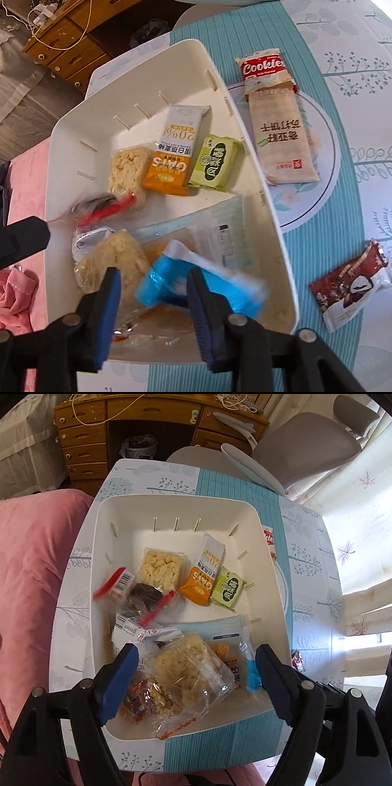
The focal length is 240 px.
Input: As seen in the photo, which lies farther from the camera: the blue wrapper seen at (172, 274) or the surface at (154, 167)?
Output: The surface at (154, 167)
Input: Could you figure out which of the surface at (177, 330) and the surface at (222, 166) is farther away?
Output: The surface at (222, 166)
Input: Figure out the depth difference between the surface at (63, 146) and the closer surface at (211, 382)
Roughly is fine.
Output: 11 centimetres
